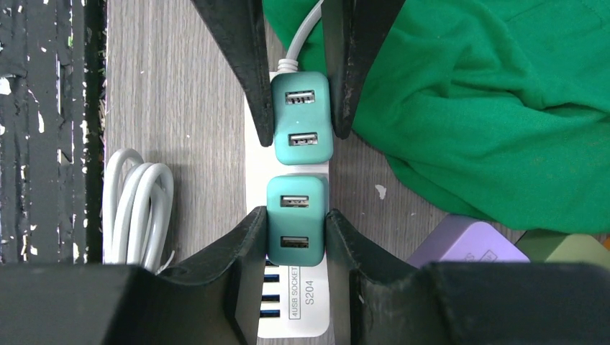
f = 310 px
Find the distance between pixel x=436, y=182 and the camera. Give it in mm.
185 mm

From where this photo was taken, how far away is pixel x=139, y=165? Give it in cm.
19.1 cm

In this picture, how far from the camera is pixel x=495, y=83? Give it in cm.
17.5 cm

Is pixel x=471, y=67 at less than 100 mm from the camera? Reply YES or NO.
NO

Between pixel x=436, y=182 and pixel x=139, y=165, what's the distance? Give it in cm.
18.1 cm

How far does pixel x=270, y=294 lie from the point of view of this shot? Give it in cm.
18.4 cm

